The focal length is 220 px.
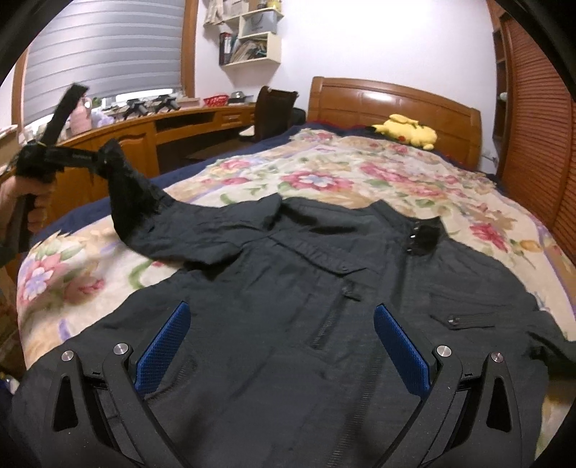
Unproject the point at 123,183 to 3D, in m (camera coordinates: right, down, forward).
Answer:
(-0.257, -0.090, 0.286)

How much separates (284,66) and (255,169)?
64.03 inches

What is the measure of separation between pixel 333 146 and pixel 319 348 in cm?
117.0

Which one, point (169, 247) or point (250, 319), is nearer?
point (250, 319)

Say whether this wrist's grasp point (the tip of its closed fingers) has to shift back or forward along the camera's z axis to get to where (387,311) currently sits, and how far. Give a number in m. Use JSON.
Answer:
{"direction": "back", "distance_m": 0.033}

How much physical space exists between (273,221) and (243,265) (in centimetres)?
11.3

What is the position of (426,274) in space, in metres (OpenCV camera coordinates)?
(0.219, 0.055, 0.279)

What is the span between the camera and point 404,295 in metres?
0.254

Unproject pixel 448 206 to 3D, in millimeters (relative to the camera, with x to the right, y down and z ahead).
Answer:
(505, -97, 528)

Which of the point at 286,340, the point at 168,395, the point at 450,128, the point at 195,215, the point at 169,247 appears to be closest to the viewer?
the point at 168,395

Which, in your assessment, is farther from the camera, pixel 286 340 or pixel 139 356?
pixel 286 340

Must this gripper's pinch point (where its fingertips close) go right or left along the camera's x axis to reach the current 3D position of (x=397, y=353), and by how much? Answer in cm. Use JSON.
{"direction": "right", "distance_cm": 5.1}

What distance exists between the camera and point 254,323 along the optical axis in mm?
214

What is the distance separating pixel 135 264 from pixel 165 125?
115.1 cm

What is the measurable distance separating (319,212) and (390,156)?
3.331ft

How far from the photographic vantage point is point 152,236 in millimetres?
337

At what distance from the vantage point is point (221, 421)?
4.59 inches

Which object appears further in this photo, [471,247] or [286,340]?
[471,247]

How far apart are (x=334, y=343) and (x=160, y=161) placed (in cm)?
133.6

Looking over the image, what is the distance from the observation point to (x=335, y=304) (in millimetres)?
244

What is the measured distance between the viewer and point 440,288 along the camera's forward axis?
0.252m

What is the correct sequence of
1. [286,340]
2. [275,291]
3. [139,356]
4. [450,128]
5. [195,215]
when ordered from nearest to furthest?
1. [139,356]
2. [286,340]
3. [275,291]
4. [195,215]
5. [450,128]

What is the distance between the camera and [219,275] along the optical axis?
272 mm

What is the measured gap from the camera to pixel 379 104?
137.5 cm

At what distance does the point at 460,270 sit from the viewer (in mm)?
272

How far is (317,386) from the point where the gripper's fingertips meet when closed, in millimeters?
92

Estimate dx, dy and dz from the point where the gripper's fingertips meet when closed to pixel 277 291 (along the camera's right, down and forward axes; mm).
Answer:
(-6, 26, 125)
